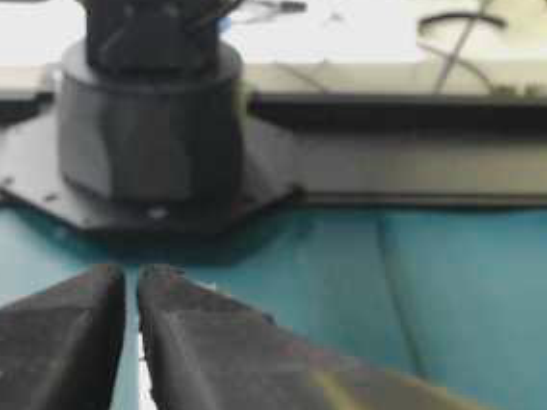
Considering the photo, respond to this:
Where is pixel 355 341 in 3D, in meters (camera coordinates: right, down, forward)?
(0.044, 0.074, 0.677)

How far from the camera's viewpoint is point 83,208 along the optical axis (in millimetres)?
729

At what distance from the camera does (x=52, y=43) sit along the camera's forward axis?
108.4 cm

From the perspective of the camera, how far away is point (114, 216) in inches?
28.41

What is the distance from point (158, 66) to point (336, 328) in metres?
0.171

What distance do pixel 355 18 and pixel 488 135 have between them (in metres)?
0.274

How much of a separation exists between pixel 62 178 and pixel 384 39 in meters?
0.439

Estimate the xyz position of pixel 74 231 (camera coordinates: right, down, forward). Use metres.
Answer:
(-0.118, 0.016, 0.738)

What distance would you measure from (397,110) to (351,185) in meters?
0.108

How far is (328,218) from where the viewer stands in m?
0.798

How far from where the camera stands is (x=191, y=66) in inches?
26.03

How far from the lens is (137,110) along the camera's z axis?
678 millimetres

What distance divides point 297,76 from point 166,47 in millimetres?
416

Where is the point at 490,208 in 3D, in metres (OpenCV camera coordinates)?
(0.139, 0.003, 0.825)

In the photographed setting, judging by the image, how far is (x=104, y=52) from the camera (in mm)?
652

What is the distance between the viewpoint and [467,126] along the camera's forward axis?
0.932 meters

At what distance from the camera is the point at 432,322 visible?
2.299 feet

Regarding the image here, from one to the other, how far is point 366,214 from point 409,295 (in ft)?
0.317
